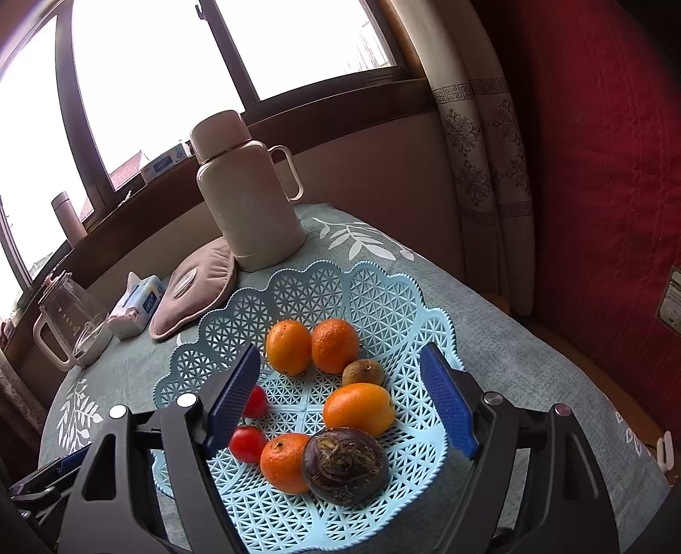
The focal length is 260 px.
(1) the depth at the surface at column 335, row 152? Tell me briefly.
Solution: Depth: 62.3 centimeters.
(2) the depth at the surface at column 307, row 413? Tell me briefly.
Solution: Depth: 17.1 centimeters.
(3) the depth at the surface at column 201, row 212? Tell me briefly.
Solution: Depth: 55.7 centimeters.
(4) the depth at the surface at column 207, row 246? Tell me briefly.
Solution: Depth: 43.3 centimeters.
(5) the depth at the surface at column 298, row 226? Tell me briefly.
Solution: Depth: 40.9 centimeters.
